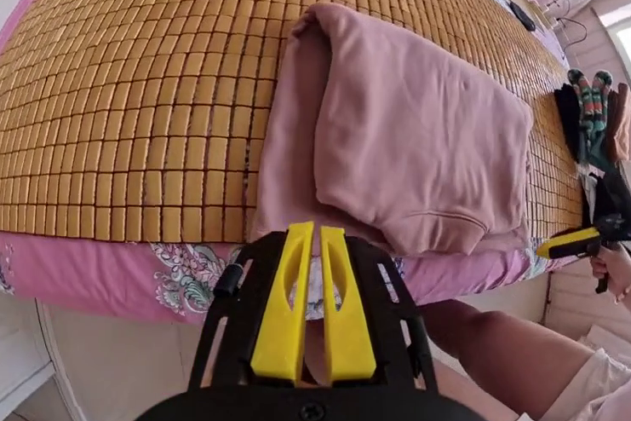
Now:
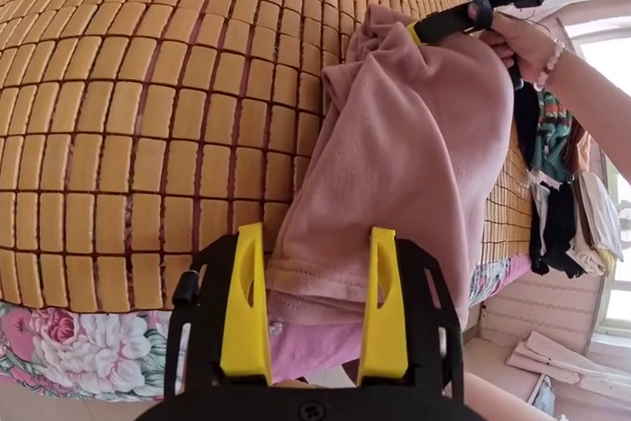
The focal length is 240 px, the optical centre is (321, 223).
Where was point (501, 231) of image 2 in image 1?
[553, 213]
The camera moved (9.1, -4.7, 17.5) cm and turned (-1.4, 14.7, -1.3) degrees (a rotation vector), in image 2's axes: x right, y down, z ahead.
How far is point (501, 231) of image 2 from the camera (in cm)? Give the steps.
Same point in image 1: (553, 213)
Lens distortion: too large to triangulate
Depth ≈ 47.4 cm
